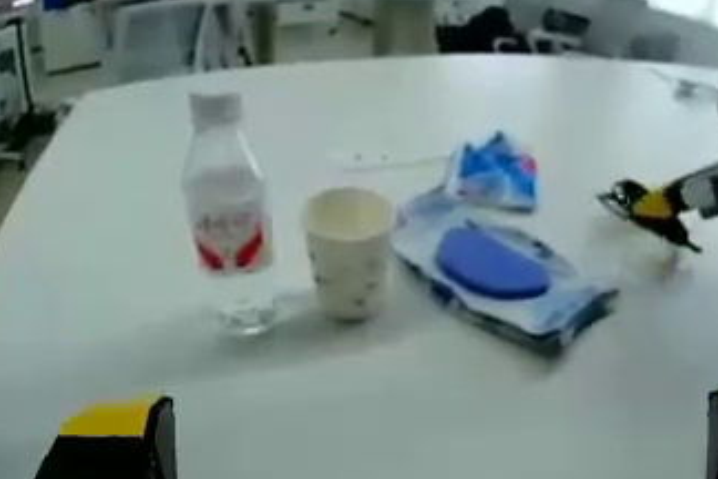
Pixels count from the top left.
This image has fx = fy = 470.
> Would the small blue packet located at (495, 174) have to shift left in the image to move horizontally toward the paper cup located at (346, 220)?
yes
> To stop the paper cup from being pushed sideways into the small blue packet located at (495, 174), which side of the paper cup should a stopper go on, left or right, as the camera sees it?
right
